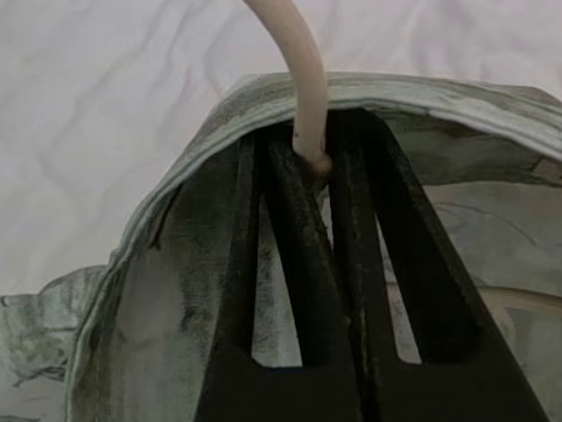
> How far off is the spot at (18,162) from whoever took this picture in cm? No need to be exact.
59 cm
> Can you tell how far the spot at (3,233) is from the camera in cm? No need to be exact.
57 cm
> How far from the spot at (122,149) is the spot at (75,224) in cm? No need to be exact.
6 cm
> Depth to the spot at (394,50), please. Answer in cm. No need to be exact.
56 cm
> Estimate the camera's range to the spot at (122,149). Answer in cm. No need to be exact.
57 cm
